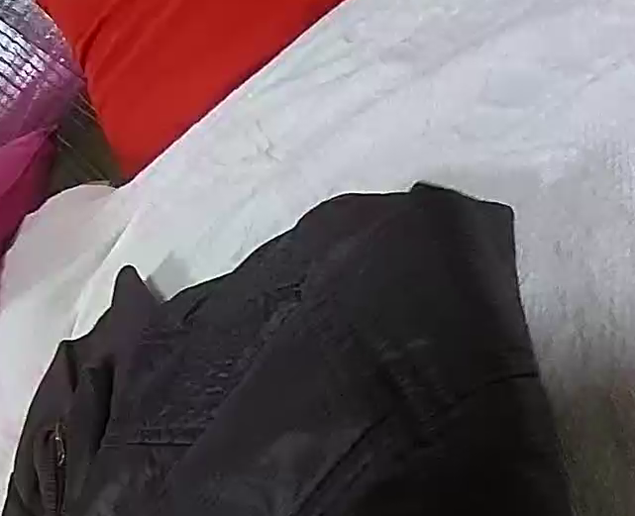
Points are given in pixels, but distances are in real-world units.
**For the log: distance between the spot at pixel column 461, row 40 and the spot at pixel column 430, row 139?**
3.4 inches

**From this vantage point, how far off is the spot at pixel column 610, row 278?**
6.3 inches

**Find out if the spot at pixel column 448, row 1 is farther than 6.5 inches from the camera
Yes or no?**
Yes

